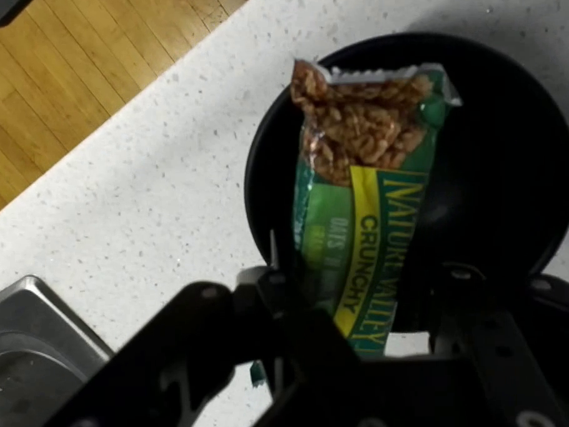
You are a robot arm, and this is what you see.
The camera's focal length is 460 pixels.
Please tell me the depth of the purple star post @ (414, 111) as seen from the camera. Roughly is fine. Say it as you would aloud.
not in the image

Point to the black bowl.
(511, 137)

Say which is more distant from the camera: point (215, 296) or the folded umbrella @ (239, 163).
no folded umbrella in this image

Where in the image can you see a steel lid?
no steel lid in this image

